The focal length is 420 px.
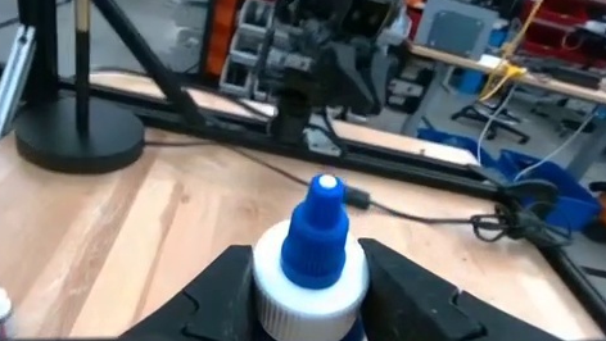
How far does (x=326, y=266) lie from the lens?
8.7cm

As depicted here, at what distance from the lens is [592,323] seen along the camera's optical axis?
1.611ft

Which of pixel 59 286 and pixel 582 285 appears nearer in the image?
pixel 59 286

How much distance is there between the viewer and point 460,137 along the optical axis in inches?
111.87

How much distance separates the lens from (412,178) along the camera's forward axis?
2.170ft

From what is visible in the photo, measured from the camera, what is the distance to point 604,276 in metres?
2.192

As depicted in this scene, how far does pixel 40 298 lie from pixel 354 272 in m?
0.324

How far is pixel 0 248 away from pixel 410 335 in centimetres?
39.4

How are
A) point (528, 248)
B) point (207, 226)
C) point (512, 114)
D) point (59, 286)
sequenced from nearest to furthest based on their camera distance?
point (59, 286)
point (207, 226)
point (528, 248)
point (512, 114)

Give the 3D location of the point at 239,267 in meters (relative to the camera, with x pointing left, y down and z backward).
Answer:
(0.013, 0.020, -0.086)

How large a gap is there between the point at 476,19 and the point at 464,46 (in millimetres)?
126

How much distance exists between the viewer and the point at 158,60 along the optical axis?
21.84 inches

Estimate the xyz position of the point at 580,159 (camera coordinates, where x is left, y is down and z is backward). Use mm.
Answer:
(-1713, -64, -2736)

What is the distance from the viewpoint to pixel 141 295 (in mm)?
346

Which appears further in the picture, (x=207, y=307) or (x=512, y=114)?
(x=512, y=114)

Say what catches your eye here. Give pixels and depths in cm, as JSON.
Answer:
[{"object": "bottle", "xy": [311, 287], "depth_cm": 8.9}]

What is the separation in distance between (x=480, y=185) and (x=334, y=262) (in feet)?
2.145

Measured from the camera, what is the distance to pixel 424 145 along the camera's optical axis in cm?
80.7
